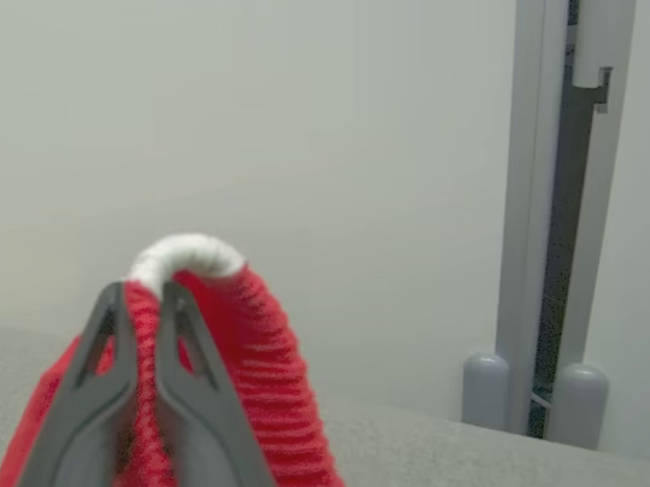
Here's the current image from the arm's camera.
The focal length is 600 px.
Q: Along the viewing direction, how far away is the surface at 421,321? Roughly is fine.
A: around 63 cm
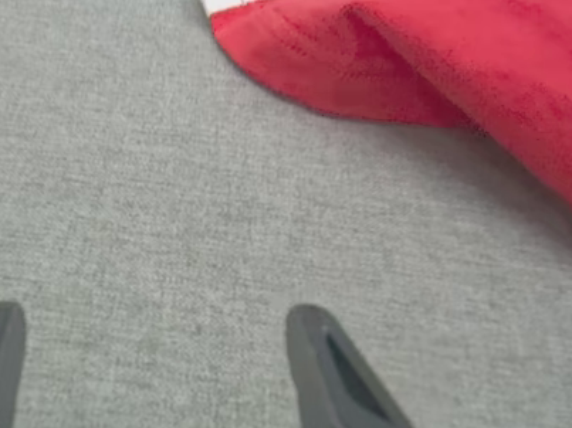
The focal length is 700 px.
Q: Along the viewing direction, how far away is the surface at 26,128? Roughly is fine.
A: around 18 cm
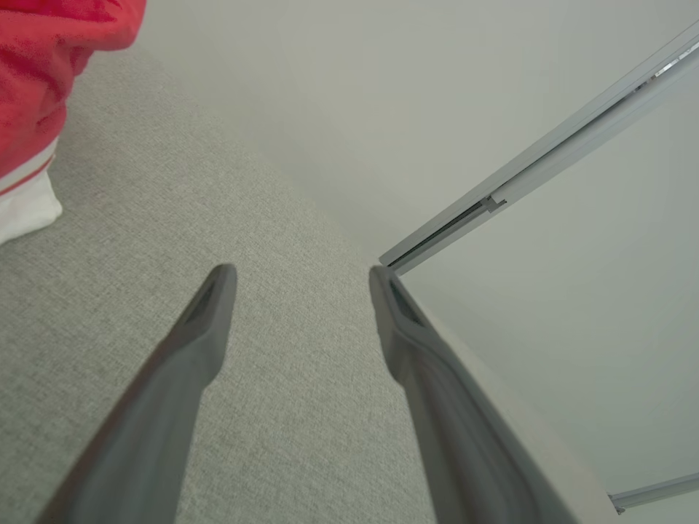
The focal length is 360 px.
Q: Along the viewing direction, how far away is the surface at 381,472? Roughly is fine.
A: around 23 cm
